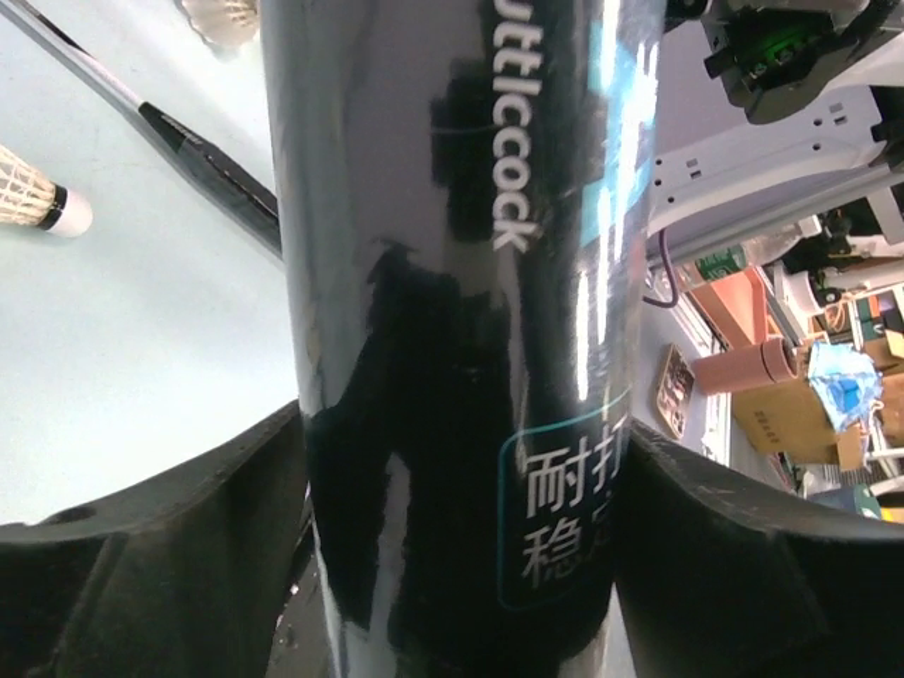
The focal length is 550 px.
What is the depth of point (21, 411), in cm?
27.6
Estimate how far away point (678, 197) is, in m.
0.456
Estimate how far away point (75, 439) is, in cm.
28.9
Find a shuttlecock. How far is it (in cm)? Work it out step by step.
Position in the image: (33, 201)
Opposite edges: (21, 223), (49, 179)
Apparent span = sqrt((49 - 21)^2 + (223 - 179)^2) = 52 px
Physical span ≈ 2.7 cm
Depth = focal length * physical span / apparent span = 550 * 2.7 / 52 = 28.6 cm
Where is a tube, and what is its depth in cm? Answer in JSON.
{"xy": [462, 141], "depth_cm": 7.3}
